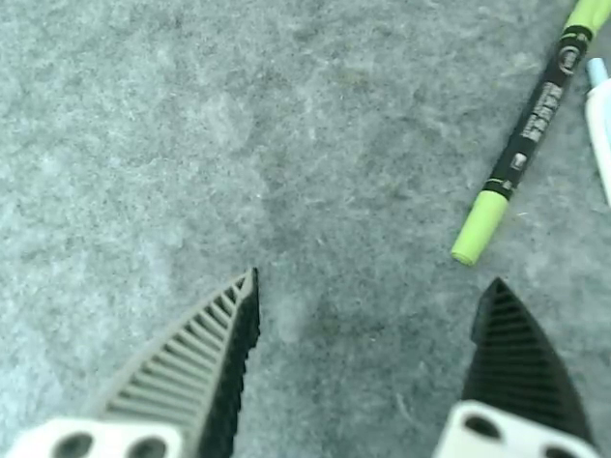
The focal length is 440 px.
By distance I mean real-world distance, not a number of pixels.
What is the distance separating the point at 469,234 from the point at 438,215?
0.50 inches

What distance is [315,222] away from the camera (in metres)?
0.159

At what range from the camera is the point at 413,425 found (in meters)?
0.151

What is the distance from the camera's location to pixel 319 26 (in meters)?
0.169

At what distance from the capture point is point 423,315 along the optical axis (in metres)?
0.155

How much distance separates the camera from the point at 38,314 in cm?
15.6

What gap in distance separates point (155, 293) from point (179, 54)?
0.297ft

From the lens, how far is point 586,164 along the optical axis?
15.9 cm

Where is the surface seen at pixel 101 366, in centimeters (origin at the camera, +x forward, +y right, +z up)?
(15.4, -7.1, -4.8)

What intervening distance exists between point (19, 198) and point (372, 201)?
0.424 ft

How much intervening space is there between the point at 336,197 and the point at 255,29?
7.3cm

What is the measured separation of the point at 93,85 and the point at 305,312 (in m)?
0.117

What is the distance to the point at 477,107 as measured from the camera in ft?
0.537

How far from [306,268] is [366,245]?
0.023 meters

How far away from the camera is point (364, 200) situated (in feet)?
0.524

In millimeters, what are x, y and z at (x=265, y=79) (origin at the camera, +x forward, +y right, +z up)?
(166, -15, 57)

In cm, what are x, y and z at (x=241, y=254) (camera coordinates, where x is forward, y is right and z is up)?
(15.8, -2.3, -0.9)

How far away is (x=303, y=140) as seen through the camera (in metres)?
0.163
